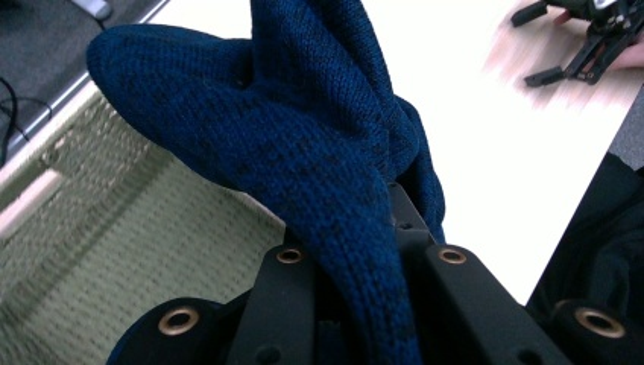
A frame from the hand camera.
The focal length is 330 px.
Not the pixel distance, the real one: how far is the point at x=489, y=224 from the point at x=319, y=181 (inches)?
14.9
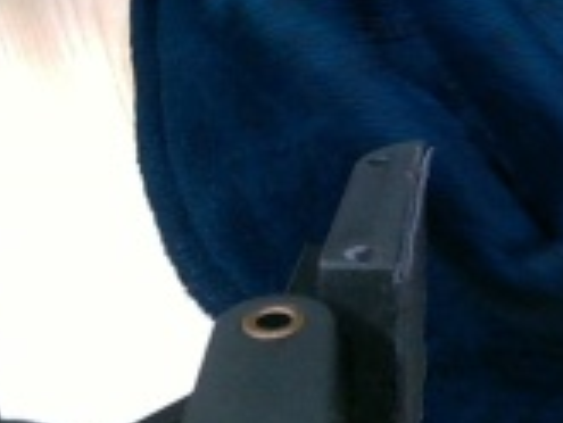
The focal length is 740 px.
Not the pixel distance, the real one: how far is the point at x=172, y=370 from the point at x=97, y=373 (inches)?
0.7
